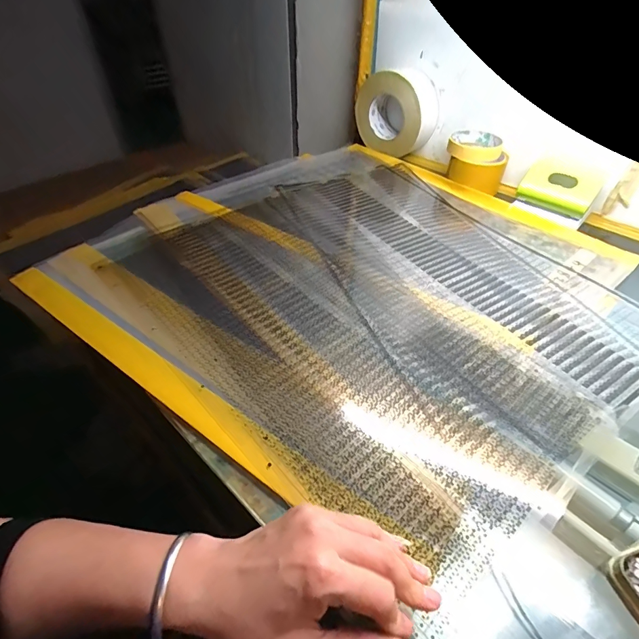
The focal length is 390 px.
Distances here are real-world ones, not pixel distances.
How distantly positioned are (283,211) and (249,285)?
17.7 centimetres

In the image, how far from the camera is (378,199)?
613 mm

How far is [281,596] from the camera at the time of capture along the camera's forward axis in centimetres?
20.2

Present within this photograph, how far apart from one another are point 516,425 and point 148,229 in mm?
505

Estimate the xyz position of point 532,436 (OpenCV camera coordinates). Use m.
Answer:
(0.172, 0.094, 0.311)

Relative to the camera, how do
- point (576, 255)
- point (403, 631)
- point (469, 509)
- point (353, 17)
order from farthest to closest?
point (353, 17) → point (576, 255) → point (469, 509) → point (403, 631)

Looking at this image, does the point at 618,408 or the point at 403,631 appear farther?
the point at 618,408

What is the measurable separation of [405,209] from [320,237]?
155mm

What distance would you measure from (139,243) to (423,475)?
45.9cm

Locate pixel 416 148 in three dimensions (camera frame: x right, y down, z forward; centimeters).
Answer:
(18.5, -32.4, 73.2)

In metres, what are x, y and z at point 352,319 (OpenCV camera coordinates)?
(0.035, 0.000, 0.412)

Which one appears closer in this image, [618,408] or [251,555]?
[251,555]

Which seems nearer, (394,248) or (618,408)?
(618,408)

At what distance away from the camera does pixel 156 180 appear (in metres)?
1.143

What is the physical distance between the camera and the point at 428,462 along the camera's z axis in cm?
29.6

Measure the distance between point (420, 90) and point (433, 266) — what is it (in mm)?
398

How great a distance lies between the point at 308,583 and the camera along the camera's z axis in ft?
0.646

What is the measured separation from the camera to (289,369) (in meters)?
0.364

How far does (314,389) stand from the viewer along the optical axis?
34.6 centimetres

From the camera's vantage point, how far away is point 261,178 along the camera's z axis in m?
0.673

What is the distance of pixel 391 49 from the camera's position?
69.4 centimetres

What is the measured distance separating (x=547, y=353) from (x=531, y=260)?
16.7 centimetres

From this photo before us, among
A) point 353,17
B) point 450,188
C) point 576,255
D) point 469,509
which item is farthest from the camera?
point 353,17
